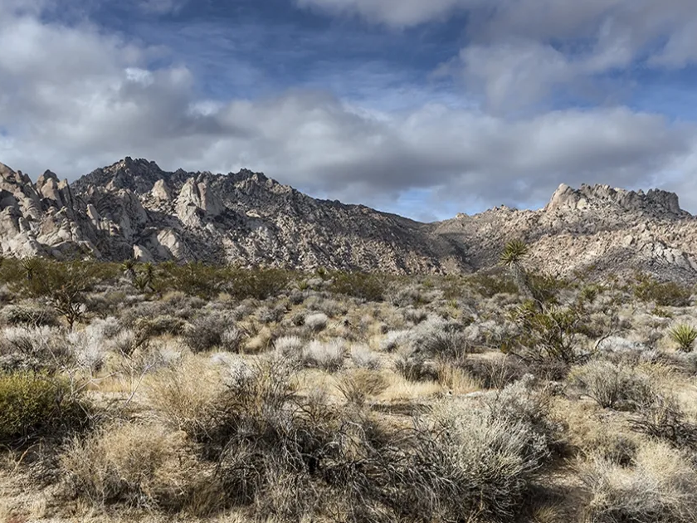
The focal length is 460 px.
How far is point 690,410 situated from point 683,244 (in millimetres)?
86769

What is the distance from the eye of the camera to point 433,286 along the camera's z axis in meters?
29.9

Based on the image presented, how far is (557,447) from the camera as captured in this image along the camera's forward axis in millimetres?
5877

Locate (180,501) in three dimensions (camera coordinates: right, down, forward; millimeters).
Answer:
(-1584, 2253, 4159)

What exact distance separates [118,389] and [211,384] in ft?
7.39

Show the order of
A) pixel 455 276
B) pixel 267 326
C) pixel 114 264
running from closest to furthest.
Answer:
1. pixel 267 326
2. pixel 114 264
3. pixel 455 276

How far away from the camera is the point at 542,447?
17.2 ft

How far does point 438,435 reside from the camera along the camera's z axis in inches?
201

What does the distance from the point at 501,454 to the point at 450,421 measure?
0.73m

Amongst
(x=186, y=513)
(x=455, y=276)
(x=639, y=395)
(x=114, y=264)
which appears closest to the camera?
(x=186, y=513)

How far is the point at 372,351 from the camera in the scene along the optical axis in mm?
10940

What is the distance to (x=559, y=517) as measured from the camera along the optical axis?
4608 millimetres

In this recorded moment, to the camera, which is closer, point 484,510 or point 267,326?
point 484,510

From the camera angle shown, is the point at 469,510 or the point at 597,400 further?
the point at 597,400

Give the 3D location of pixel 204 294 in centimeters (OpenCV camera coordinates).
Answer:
(-682, 156, 2101)

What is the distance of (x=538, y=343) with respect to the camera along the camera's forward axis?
10.2 m

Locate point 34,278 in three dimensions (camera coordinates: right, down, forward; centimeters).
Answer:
(-1352, 75, 1828)

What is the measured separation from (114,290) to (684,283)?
2184 inches

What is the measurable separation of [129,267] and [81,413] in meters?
23.5

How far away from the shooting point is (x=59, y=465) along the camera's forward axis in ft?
14.2

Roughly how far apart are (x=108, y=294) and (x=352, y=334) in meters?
11.5

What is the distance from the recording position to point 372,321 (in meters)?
16.2

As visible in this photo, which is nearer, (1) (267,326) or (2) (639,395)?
(2) (639,395)
